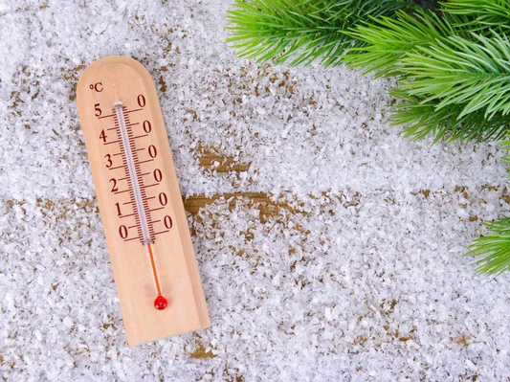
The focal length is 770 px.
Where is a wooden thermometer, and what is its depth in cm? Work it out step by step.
Pixel: (140, 202)
Edge pixels: (108, 58), (168, 334)
Size in the image = √((168 − 108)² + (334 − 58)²) = 282 px
Actual size ≈ 15.0 cm
Distance from the camera = focal length × actual size ÷ size in the image = 770 × 15.0 ÷ 282 = 41.0 cm
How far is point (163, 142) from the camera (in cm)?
41.6
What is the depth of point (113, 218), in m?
0.411
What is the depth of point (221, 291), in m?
0.419
